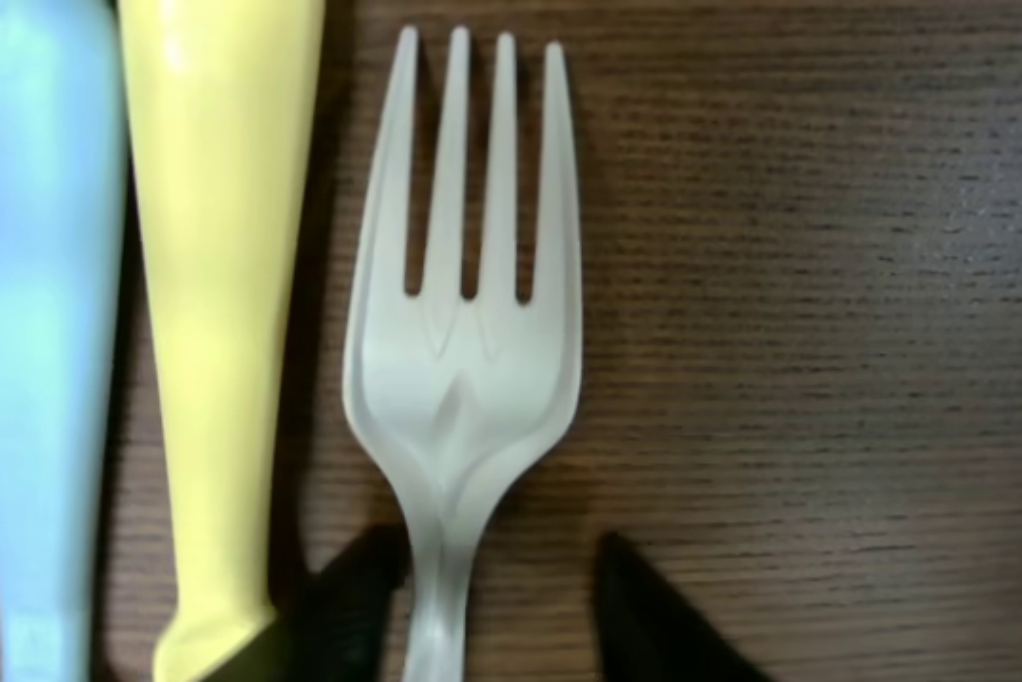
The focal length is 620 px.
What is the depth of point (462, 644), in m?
0.094
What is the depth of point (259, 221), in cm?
7.3
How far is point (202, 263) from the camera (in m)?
0.073
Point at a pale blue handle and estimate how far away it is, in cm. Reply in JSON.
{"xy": [16, 61], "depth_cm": 6.5}
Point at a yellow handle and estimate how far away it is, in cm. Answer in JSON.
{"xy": [219, 52], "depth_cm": 6.6}
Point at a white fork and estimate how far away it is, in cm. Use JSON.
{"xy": [460, 367], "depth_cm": 7.8}
